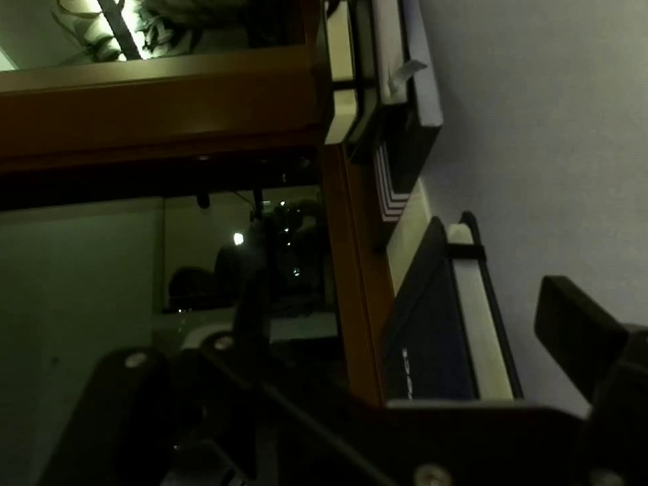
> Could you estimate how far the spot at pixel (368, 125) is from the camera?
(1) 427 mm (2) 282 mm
2
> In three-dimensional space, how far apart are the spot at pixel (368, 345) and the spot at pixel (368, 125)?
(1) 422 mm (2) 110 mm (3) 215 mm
3
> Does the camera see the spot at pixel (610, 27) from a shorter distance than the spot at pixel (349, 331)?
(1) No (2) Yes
2
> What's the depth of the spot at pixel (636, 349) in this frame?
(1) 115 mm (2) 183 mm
1
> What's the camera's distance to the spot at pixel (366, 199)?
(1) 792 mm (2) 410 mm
2
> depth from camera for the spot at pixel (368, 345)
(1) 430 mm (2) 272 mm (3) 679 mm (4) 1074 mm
1
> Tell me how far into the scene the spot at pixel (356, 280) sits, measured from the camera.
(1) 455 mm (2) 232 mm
1
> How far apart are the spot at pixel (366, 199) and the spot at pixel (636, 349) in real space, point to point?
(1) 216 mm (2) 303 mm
2
